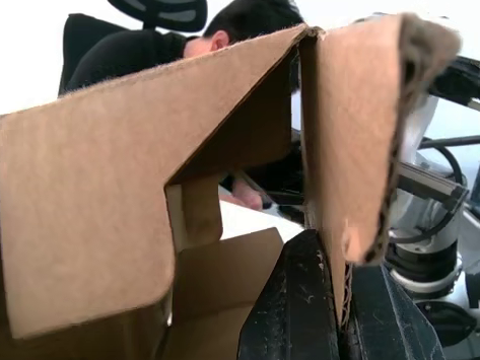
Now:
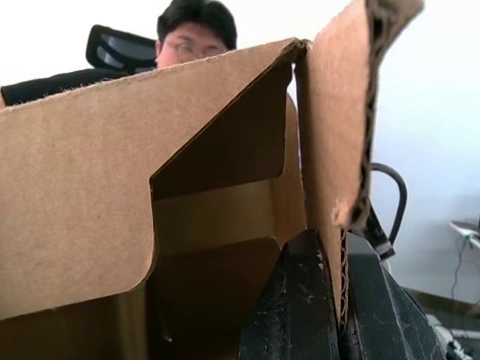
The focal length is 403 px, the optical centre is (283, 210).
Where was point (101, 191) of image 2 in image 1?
moved
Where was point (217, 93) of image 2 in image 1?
moved
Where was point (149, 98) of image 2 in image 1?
moved
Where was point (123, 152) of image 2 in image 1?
moved
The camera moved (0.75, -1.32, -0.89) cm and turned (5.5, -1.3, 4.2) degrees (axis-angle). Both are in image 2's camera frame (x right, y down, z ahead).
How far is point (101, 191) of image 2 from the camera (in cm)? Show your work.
Match in image 1: it moved, so can't triangulate
Depth ≈ 8.1 cm
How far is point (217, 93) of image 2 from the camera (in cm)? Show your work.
Match in image 1: it moved, so can't triangulate
Depth ≈ 7.6 cm
